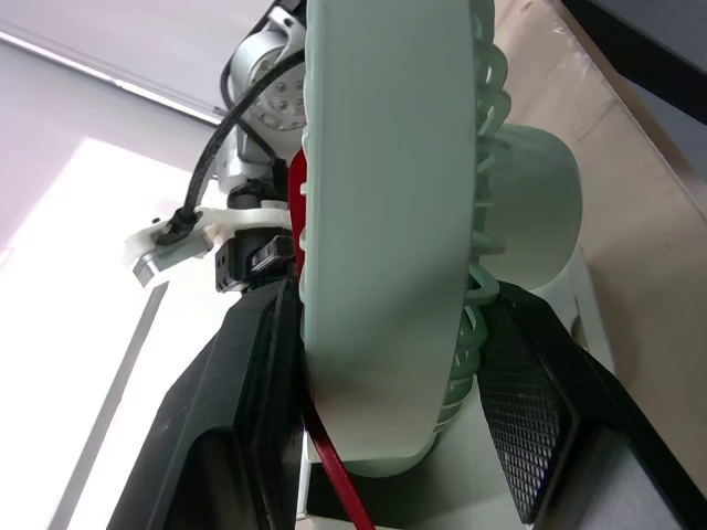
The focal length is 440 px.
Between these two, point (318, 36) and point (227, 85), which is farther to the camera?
point (227, 85)

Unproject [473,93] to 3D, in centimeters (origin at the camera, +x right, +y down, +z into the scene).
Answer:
(1.7, -2.4, 6.1)

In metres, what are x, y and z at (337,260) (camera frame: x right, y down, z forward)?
(-0.002, -0.001, 0.063)

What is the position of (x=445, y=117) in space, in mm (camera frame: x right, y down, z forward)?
(13, -21, 61)

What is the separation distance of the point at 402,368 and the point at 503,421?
22 millimetres

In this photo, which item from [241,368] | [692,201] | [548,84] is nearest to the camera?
[241,368]

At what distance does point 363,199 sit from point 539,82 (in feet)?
0.958

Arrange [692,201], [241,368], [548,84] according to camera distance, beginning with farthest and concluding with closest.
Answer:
[548,84], [692,201], [241,368]

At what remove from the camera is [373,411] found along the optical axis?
76 millimetres

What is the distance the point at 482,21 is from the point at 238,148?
23.6 centimetres

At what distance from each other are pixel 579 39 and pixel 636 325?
21.3 cm

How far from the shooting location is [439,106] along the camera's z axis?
0.061 m

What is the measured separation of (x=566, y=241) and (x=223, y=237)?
178 mm

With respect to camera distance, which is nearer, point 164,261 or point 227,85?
point 164,261

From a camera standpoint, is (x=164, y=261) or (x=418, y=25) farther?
(x=164, y=261)

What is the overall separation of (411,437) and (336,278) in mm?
38

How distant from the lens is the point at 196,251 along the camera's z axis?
0.225 meters

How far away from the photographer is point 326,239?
0.063 metres

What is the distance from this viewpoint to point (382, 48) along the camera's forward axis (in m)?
0.061

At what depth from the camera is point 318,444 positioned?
0.071 meters

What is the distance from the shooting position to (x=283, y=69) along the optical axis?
226 millimetres

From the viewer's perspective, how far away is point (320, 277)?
2.53 inches

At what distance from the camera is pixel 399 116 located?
61 mm
